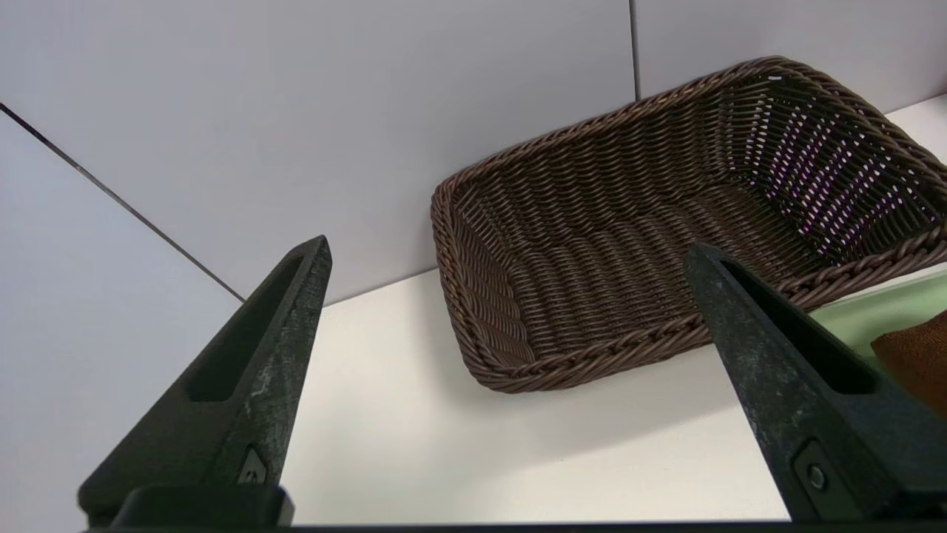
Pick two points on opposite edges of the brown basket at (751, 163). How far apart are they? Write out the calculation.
Actual size ~ 30.0 cm
Opposite edges: (446, 299), (912, 140)
Size in the image = sqrt((912 - 446)**2 + (299 - 140)**2) = 492 px
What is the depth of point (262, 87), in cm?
32.1
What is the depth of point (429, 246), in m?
0.46
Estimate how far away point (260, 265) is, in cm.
44.3
